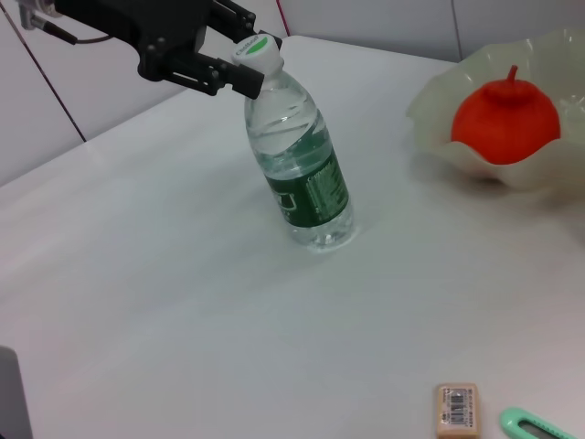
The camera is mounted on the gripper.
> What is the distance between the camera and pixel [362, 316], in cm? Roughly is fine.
39
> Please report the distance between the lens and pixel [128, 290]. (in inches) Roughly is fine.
20
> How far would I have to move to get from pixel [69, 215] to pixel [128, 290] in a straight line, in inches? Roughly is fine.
9
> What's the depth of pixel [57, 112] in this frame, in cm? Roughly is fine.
86
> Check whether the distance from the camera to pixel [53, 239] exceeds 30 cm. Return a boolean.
true
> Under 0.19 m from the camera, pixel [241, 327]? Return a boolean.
false
